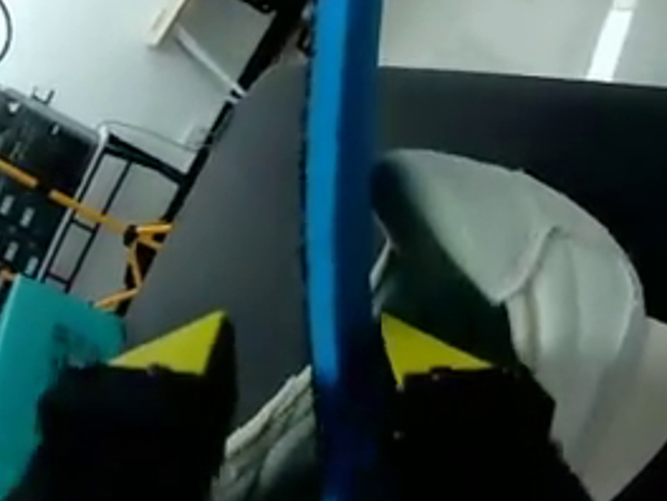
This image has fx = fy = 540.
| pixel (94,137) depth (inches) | 101.1 |
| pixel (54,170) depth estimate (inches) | 98.7 |
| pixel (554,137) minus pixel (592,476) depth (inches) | 3.4 |
